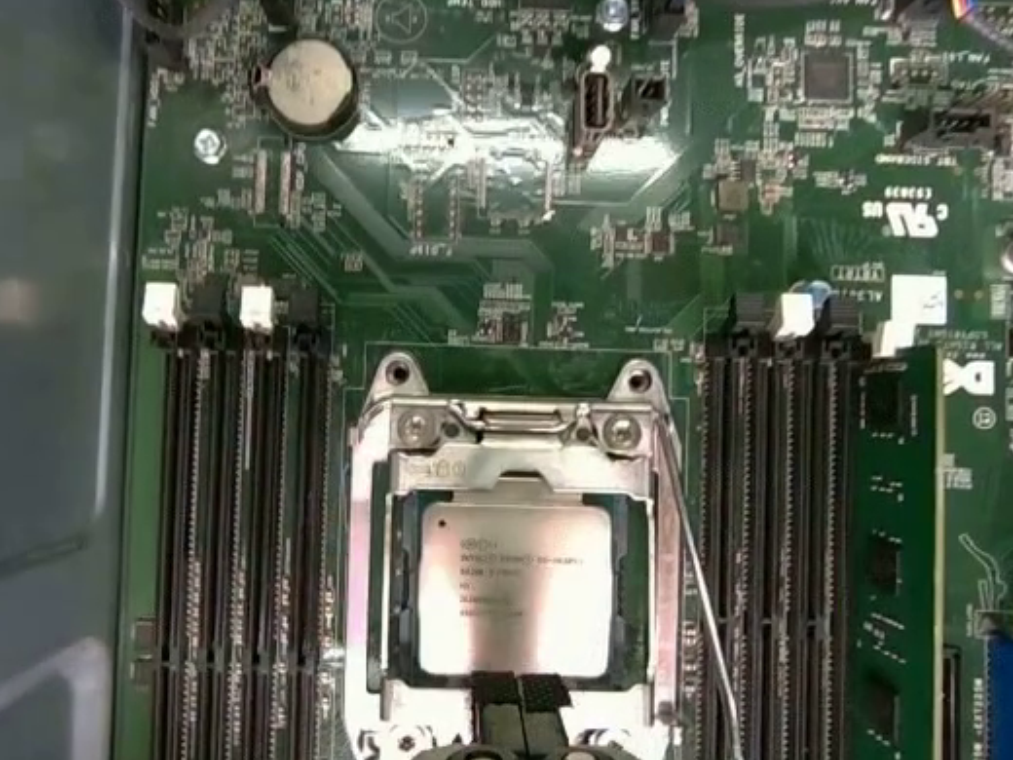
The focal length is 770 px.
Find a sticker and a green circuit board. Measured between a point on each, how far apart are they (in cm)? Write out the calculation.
Sticker: pixel (920, 297), depth ~ 18.1 cm
Green circuit board: pixel (449, 234), depth ~ 18.1 cm
Offset across the image ~ 11.3 cm
Depth offset = 18.1 - 18.1 = 0.0 cm
Total distance = sqrt(offset across the image**2 + depth offset**2) = sqrt(11.3**2 + 0.0**2) = 11.3 cm
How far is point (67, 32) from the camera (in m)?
0.152
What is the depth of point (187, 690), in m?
0.174
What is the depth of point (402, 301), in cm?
18.0
